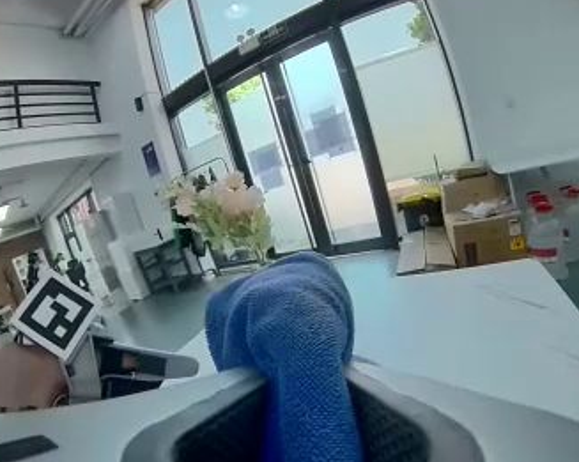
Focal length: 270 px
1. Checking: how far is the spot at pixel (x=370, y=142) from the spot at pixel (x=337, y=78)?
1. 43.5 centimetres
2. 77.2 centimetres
2
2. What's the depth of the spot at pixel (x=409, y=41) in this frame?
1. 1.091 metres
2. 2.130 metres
2
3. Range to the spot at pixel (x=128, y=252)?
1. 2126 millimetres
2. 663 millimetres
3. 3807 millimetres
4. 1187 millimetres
3
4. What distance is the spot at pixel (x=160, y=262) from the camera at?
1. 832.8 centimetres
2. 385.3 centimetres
2
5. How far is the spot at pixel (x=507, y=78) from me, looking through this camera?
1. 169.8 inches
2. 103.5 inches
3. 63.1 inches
3
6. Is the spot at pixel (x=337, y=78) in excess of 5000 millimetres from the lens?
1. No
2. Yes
1
